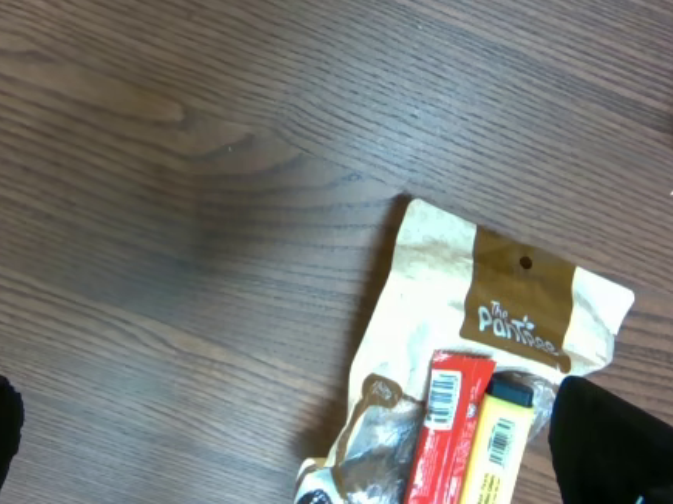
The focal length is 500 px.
What is the remaining forward travel for the fingers to reach the packet @ (x=485, y=297), in cm? Answer in JSON.
Answer:
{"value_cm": 15.0}
What is the lateral distance, with direction, from the gripper tips to the packet @ (x=485, y=297), in cm? Answer in JSON. Use signs: + is right.
Answer:
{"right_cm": 11.0}
